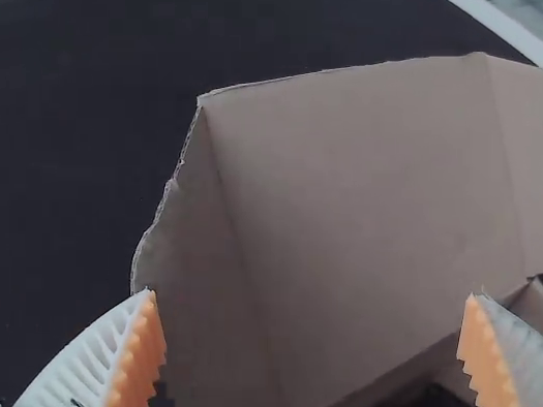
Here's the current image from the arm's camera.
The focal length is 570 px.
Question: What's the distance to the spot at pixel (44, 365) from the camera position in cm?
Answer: 29.4

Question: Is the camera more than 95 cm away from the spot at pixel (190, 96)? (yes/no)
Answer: No

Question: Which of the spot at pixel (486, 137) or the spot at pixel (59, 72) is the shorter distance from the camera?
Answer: spot at pixel (486, 137)

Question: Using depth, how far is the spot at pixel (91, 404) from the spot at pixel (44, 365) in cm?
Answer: 21.3

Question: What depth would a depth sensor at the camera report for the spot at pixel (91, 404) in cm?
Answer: 10.9

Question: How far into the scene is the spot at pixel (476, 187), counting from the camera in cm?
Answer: 25.6

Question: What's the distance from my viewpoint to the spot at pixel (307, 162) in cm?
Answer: 21.4

